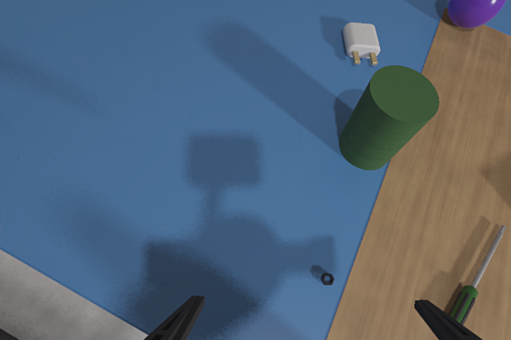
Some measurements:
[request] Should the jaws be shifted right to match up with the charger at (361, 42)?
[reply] yes
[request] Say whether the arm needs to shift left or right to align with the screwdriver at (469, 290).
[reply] Right.
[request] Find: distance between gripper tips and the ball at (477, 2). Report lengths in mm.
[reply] I'd put it at 429 mm.
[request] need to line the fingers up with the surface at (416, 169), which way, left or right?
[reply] From what I can see, right.
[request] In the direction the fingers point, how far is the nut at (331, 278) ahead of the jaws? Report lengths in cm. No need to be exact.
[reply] 10 cm from the fingertips.
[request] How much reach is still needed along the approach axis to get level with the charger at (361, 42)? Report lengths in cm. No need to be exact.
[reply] About 24 cm along the axis.
